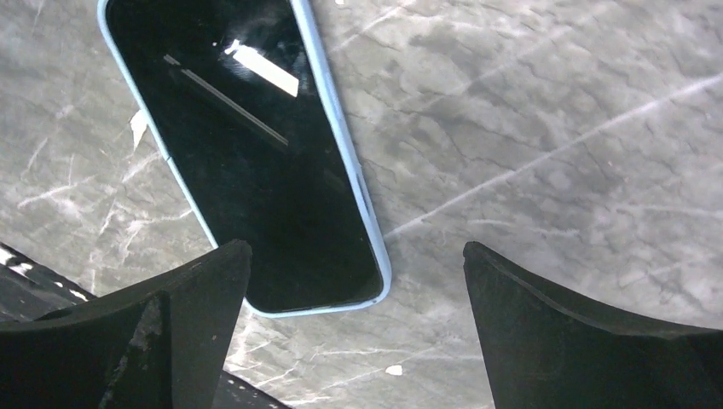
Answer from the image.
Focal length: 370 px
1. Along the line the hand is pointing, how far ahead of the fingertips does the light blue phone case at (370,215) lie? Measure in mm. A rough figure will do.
18 mm
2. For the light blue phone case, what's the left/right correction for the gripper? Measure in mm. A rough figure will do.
7 mm right
